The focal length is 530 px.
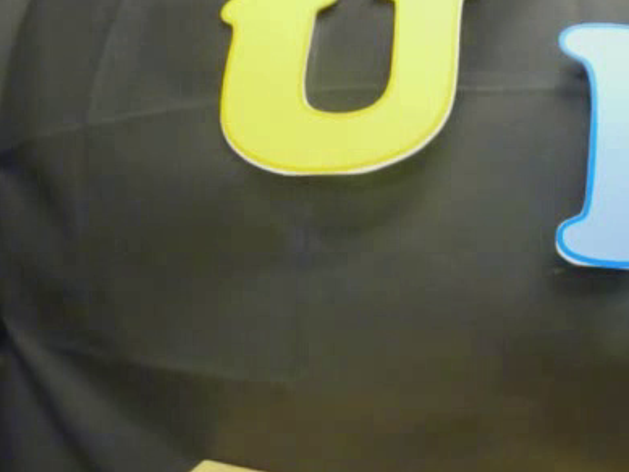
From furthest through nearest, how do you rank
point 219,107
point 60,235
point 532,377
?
point 60,235, point 219,107, point 532,377

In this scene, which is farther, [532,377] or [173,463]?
[173,463]

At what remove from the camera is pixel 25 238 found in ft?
2.620

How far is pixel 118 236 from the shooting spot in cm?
72.3

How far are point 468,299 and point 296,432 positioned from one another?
0.995ft

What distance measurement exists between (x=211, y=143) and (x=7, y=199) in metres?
0.439

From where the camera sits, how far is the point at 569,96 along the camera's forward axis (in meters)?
0.524

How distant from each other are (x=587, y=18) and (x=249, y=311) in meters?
0.588

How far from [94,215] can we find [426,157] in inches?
19.06

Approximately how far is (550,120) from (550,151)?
0.042 metres

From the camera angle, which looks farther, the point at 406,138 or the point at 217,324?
the point at 217,324

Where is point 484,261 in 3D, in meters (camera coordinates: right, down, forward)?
(0.187, 0.028, 0.555)

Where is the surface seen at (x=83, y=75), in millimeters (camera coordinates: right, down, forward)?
(-381, -315, 753)

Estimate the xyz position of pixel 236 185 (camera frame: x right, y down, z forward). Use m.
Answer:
(-0.099, -0.076, 0.656)

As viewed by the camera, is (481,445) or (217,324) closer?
(481,445)

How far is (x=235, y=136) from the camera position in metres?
0.650

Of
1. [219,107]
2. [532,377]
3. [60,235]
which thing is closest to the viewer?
[532,377]

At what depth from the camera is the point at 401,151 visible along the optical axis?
581 mm

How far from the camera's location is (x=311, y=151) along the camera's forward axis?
616mm

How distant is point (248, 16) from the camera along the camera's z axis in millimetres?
654

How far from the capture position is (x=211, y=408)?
26.90 inches

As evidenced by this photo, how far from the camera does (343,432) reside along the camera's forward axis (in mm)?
616

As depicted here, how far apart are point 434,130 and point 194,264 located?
0.354 metres
